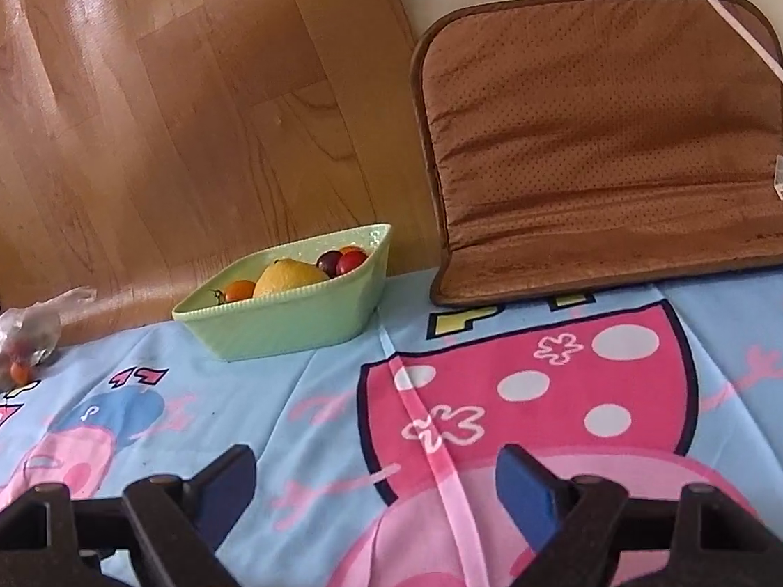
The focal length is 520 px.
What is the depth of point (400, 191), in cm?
50.8
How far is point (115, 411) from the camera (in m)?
0.39
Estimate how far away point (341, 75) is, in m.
0.45
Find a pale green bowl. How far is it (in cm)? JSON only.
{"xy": [289, 320], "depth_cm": 38.0}
